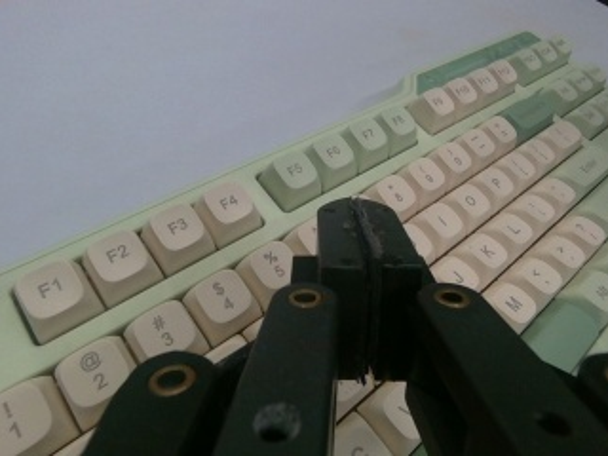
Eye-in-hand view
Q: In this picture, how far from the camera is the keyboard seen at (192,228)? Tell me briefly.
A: 13.0 centimeters or so.
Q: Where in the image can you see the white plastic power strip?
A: I don't see any white plastic power strip in this image.
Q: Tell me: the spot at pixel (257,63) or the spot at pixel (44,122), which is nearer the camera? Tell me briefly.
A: The spot at pixel (44,122) is in front.
